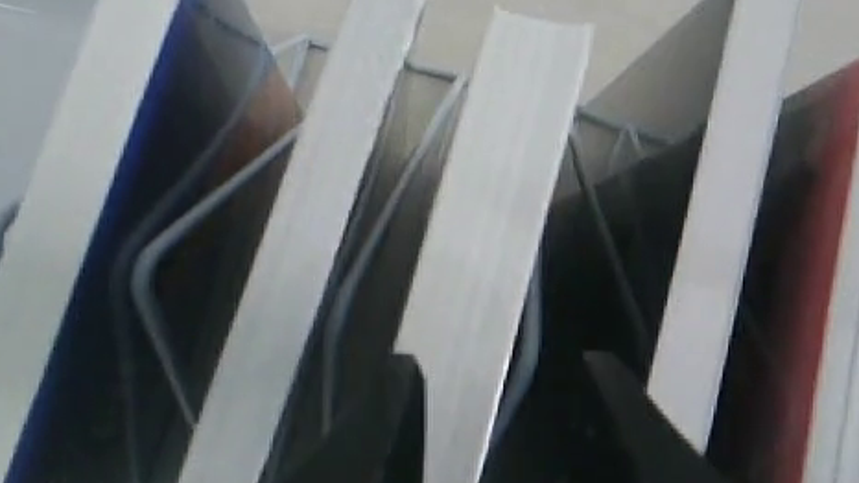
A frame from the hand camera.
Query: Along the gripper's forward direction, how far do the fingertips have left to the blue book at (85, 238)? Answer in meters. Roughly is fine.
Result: 0.03 m.
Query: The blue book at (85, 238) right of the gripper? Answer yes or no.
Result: No.
